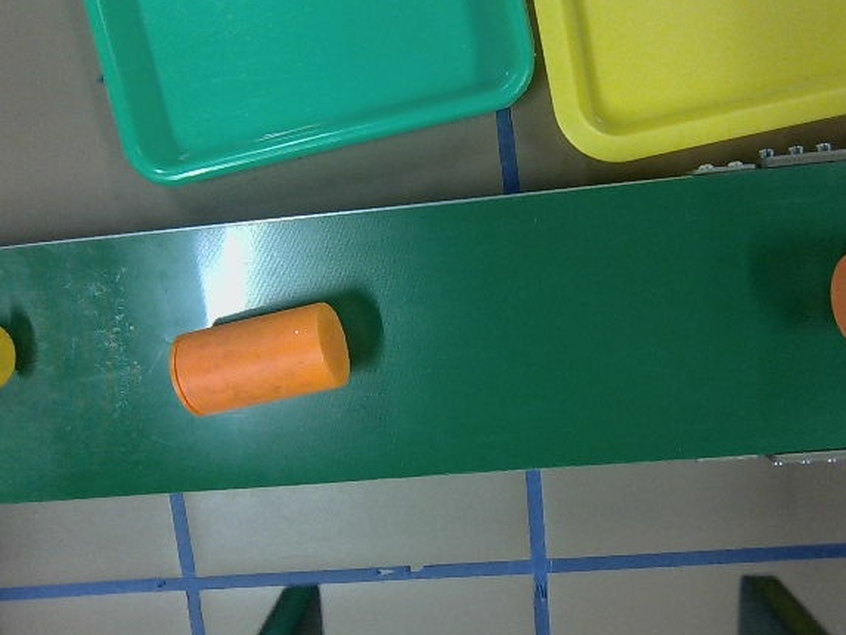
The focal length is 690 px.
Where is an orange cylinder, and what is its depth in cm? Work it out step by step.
Position in the image: (284, 355)
Edges: (171, 378), (346, 341)
Apparent size = sqrt((346 - 171)^2 + (378 - 341)^2) = 179 px
Physical size ≈ 9.1 cm
Depth = focal length * physical size / apparent size = 690 * 9.1 / 179 = 35.1 cm
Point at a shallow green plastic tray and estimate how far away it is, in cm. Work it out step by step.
Position in the image: (225, 83)
Edges: (108, 88), (523, 88)
Apparent size = 523 - 108 = 415 px
Physical size ≈ 24.7 cm
Depth = focal length * physical size / apparent size = 690 * 24.7 / 415 = 41.1 cm
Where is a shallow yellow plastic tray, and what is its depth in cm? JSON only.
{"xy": [654, 74], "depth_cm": 40.6}
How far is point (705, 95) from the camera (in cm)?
40.6
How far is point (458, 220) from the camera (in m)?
0.36
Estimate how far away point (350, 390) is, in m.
0.38
